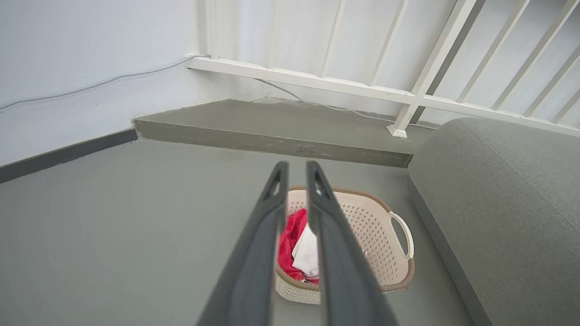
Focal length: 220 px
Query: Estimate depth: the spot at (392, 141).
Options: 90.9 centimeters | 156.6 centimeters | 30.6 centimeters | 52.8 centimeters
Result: 90.9 centimeters
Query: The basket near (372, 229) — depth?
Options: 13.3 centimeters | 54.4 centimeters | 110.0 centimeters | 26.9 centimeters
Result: 54.4 centimeters
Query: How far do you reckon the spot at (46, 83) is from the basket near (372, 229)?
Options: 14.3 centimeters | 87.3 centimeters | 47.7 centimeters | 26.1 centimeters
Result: 87.3 centimeters
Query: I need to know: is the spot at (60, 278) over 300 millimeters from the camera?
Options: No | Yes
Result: Yes
